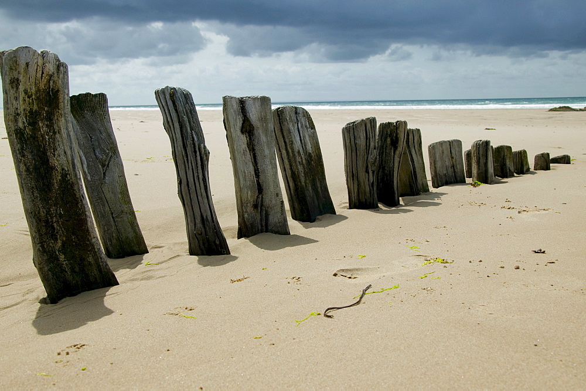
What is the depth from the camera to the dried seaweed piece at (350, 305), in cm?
264.4
